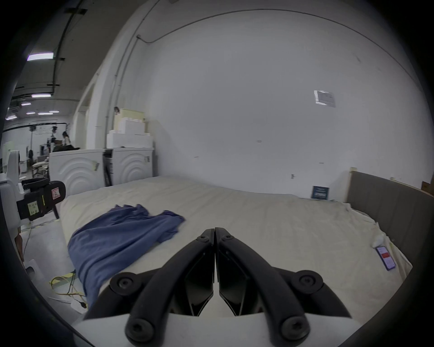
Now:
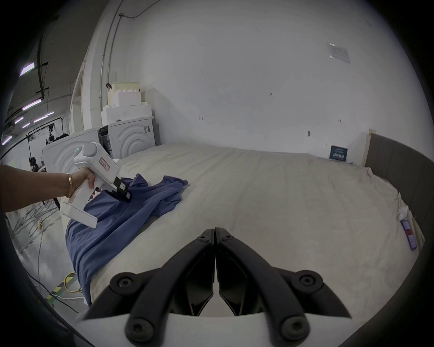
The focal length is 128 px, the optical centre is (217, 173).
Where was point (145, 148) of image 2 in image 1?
[143, 177]
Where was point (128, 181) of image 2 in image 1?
[131, 209]
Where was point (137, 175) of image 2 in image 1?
[139, 205]
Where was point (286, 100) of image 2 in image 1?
[274, 146]
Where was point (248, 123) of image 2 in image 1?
[239, 166]
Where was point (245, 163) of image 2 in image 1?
[232, 204]
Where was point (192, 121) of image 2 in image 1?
[189, 158]
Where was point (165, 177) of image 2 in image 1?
[164, 211]
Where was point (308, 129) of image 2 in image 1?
[291, 173]
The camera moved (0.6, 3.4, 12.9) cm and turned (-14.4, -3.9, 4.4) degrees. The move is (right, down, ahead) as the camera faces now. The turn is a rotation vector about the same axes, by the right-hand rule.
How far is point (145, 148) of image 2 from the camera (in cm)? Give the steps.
Match in image 1: (143, 177)
Lens distortion: too large to triangulate
Depth by eye ≈ 126.5 cm
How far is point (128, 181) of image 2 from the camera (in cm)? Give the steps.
Match in image 1: (131, 209)
Lens distortion: too large to triangulate
Depth by eye ≈ 46.3 cm
